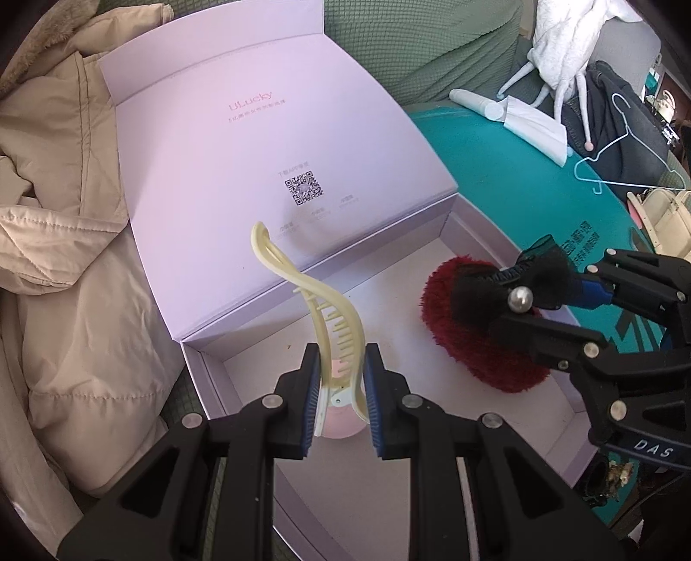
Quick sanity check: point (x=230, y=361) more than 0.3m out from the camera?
no
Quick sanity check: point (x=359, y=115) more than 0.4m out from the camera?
no
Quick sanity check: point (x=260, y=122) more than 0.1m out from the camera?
yes
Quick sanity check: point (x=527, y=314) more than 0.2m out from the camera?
no
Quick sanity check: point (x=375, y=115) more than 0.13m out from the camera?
yes
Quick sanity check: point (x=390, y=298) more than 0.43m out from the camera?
no
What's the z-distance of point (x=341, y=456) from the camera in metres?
around 0.147m
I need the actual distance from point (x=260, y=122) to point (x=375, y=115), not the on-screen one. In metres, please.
around 0.088m
